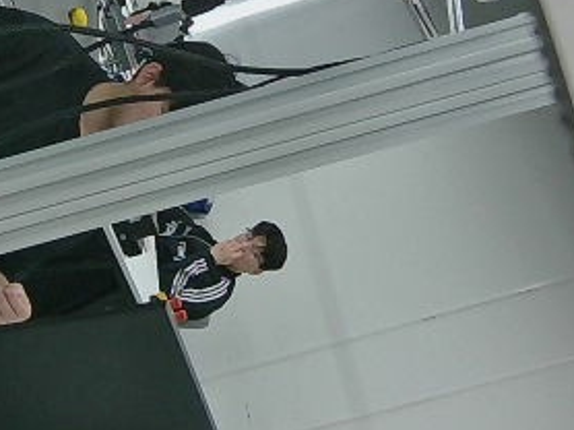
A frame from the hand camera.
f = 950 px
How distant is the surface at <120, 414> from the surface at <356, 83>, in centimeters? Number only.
64.9
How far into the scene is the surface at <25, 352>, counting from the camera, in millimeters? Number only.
1075
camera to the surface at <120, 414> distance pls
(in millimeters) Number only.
1135
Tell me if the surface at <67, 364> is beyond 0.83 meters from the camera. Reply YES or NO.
YES.
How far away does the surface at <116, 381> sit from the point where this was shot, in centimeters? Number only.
110.3
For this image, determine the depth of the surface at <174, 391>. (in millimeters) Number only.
1114
